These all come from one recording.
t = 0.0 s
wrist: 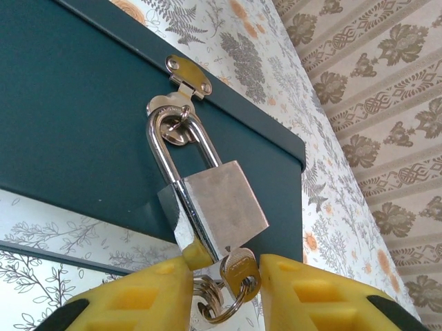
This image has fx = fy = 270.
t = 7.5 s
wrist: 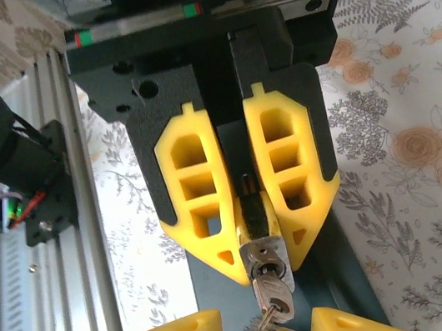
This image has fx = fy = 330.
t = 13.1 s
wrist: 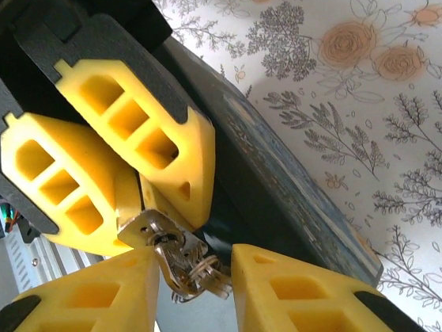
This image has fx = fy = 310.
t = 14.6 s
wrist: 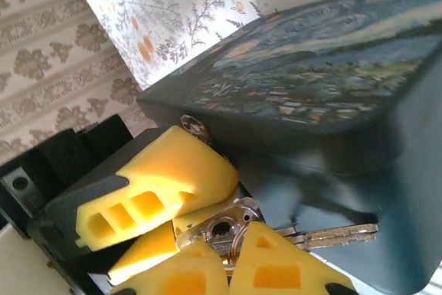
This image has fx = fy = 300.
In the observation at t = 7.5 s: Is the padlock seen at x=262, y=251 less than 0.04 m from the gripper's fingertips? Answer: Yes
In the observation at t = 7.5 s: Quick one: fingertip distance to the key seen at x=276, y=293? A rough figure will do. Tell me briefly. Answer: Something like 0.01 m.
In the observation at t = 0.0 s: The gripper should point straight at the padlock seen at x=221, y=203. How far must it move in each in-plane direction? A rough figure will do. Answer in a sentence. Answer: Go 0.00 m to the left and 0.03 m up.
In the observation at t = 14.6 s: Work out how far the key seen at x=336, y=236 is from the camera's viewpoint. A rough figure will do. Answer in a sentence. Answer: The depth is 0.09 m.
